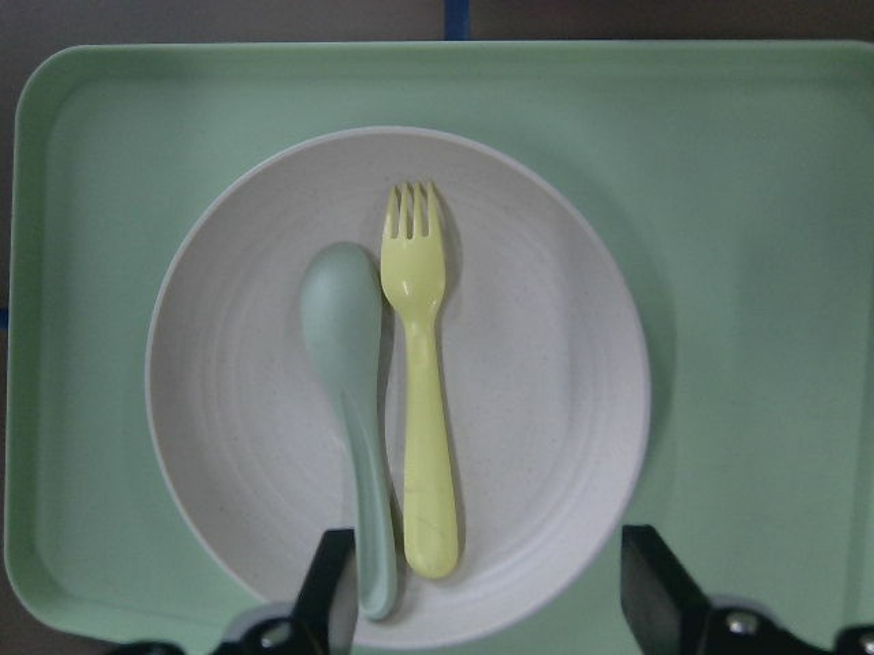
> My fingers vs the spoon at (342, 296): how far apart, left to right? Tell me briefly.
Around 52 millimeters to the left.
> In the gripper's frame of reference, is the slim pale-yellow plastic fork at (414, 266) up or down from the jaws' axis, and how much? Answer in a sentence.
Move the gripper 73 millimeters up.
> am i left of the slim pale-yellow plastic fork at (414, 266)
No
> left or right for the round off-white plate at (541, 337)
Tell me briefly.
Right!
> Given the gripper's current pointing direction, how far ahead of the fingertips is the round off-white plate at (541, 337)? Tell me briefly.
Estimated 101 millimeters.
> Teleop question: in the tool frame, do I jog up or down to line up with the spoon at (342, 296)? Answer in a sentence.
To aim directly at the spoon at (342, 296), the end effector must shift, in its own frame, up.
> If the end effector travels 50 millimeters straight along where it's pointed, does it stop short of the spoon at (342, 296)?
Yes
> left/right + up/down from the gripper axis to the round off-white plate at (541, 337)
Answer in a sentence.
You'd move 28 millimeters to the right and 44 millimeters up.
